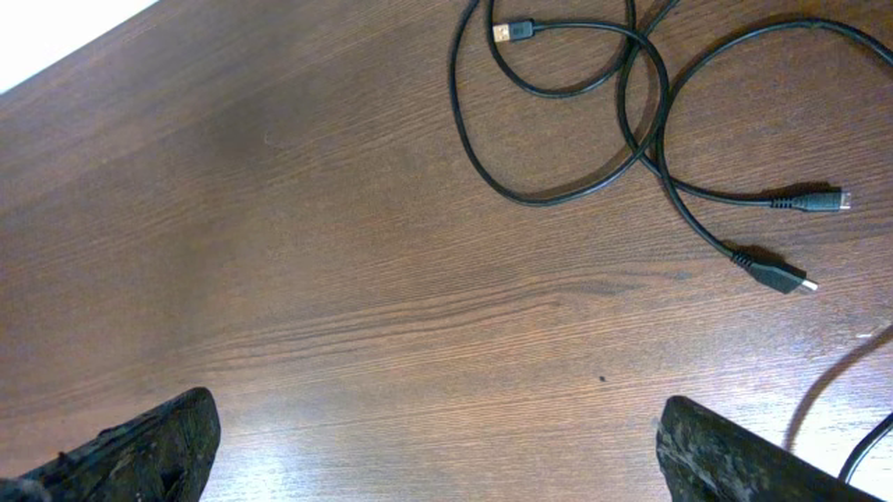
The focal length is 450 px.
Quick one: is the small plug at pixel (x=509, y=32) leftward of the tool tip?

no

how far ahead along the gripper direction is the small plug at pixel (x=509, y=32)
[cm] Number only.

33.8

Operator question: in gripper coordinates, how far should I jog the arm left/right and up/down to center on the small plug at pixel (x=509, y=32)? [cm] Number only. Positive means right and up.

(5.3, 8.0)

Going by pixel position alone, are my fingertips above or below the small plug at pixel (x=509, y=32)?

below

